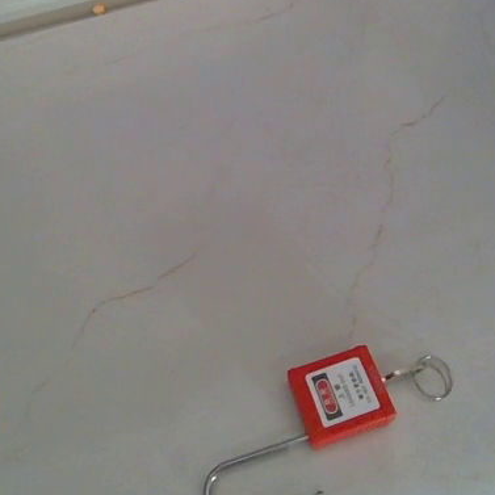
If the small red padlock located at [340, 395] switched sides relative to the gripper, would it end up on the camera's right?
no
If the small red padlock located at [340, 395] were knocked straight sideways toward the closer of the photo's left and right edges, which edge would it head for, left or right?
right
